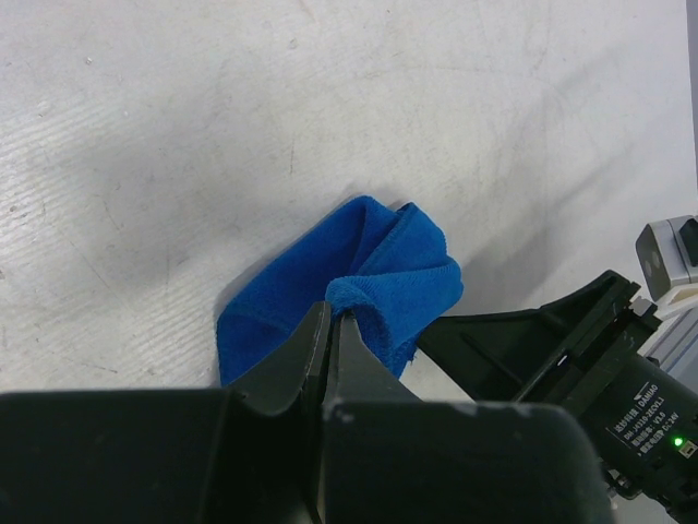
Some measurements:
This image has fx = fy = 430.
<question>Tell me how far into the scene the spot at <255, 50> sits, measured from the camera.
1) 42.2 centimetres
2) 81.1 centimetres
3) 21.9 centimetres
4) 11.4 centimetres</question>
<answer>3</answer>
<question>The spot at <398, 87> is how far from the spot at <255, 50>?
1) 5.3 centimetres
2) 15.9 centimetres
3) 27.6 centimetres
4) 9.2 centimetres</question>
<answer>4</answer>
<question>Out of the spot at <267, 178> and the spot at <623, 132>, which one is the farther away?
1) the spot at <267, 178>
2) the spot at <623, 132></question>
<answer>2</answer>
<question>From the camera's viewpoint, is the spot at <220, 116> closer in than the spot at <398, 87>?
1) Yes
2) No</question>
<answer>1</answer>
